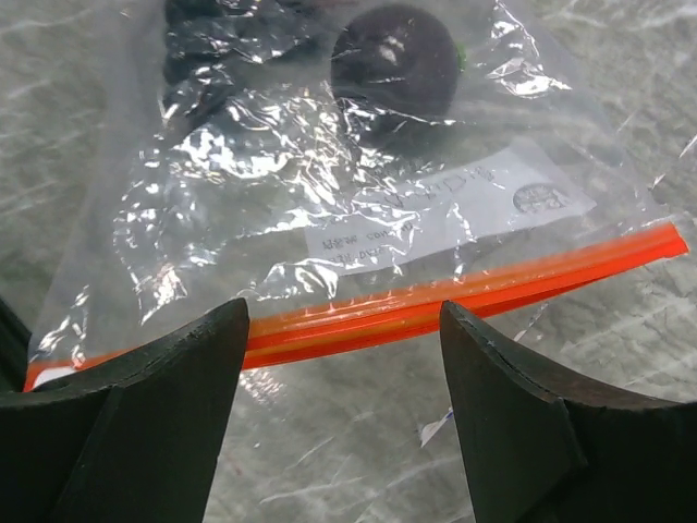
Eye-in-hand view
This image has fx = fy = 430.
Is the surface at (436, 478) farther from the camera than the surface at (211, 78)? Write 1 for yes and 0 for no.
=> 0
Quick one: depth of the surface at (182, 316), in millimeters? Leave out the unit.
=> 235
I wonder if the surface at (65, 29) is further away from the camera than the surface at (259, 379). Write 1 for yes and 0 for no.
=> 1
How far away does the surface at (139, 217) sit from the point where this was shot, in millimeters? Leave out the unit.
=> 246
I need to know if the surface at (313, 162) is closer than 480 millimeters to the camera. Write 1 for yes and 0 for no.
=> 1
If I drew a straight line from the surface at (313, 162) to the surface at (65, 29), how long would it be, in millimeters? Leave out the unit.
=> 182
